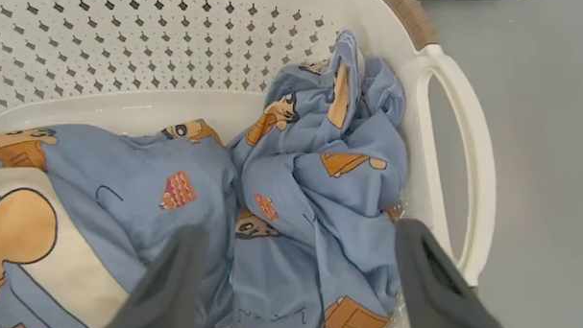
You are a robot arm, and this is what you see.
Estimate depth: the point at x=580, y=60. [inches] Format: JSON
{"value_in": 15.1}
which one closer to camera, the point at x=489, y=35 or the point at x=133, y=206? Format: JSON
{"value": "point at x=133, y=206"}
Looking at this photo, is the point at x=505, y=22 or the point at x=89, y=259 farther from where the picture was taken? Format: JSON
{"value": "point at x=505, y=22"}
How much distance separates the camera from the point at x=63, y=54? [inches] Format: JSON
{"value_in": 10.6}
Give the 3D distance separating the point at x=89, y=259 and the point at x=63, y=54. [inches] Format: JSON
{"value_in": 4.5}
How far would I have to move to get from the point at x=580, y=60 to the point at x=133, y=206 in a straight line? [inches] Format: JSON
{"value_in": 14.5}
